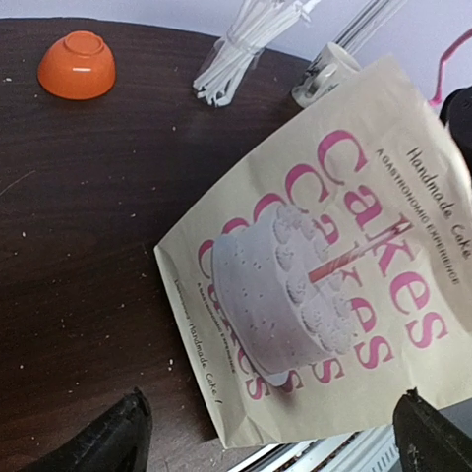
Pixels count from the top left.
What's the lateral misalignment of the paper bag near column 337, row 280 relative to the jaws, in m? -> Maybe 0.036 m right.
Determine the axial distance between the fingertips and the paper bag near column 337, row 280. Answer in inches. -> Approximately 3.7 in.
